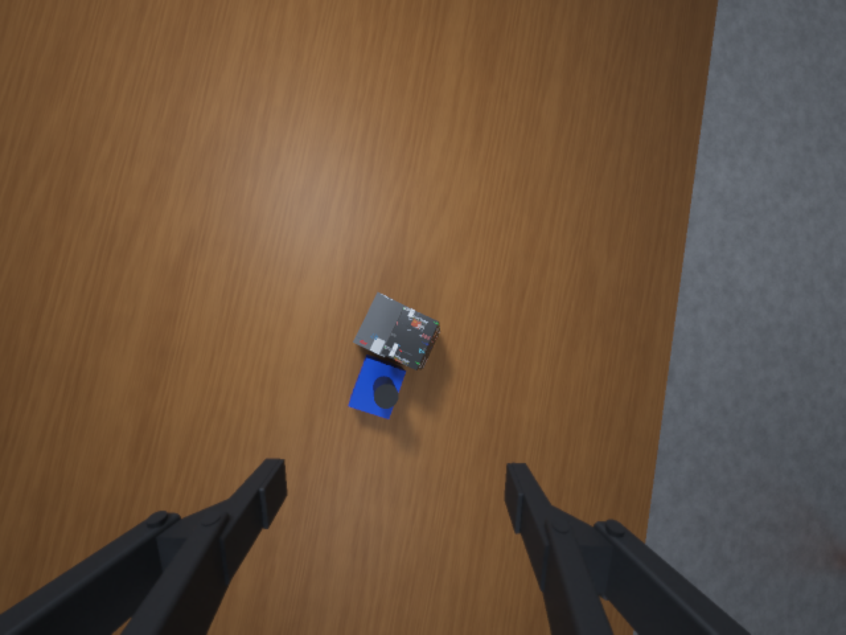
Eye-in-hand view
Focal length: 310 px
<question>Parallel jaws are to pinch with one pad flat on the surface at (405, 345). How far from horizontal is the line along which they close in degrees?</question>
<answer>74 deg.</answer>
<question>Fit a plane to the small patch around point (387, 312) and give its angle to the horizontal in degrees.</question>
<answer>0 deg.</answer>
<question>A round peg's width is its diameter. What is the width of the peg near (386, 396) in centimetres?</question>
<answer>2.8 cm.</answer>
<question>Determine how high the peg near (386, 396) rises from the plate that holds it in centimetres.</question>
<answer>5.8 cm.</answer>
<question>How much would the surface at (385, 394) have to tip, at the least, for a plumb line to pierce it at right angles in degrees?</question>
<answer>1 deg.</answer>
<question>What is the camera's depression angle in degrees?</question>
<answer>80 deg.</answer>
